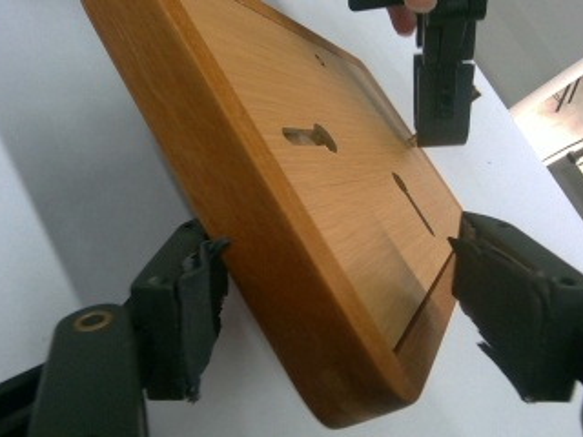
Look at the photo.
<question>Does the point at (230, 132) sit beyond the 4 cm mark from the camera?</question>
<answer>yes</answer>
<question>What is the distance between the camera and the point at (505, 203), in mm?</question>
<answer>Estimated at 302 mm.</answer>
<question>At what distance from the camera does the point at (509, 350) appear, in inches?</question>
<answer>It's 3.0 in away.</answer>
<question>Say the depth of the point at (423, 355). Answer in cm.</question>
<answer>The point at (423, 355) sits about 8.3 cm away.</answer>
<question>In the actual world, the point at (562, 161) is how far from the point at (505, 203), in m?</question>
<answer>Looks like 1.527 m.</answer>
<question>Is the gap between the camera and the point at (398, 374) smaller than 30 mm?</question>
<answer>no</answer>
